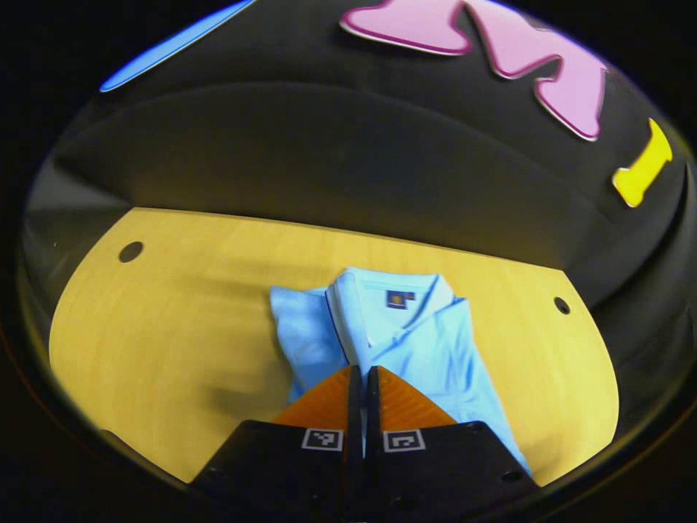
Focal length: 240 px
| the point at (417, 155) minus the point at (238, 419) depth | 7.9 cm |
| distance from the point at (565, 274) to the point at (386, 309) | 55.8 cm |
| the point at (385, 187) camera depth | 27.9 cm |
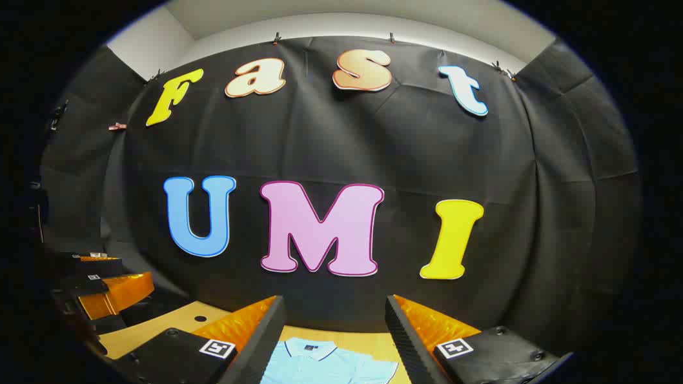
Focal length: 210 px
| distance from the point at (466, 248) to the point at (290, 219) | 56.0 cm |
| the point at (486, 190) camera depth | 56.2 cm |
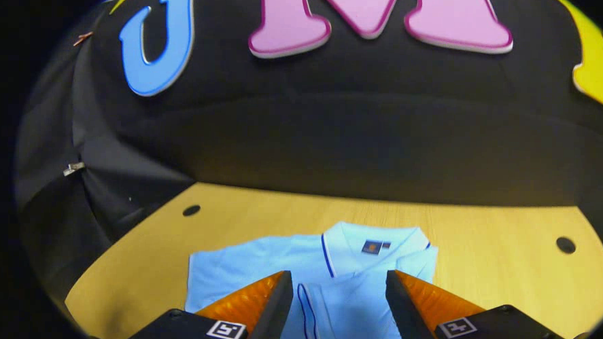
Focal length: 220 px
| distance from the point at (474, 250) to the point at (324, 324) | 25.0 cm |
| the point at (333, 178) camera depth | 39.3 cm |
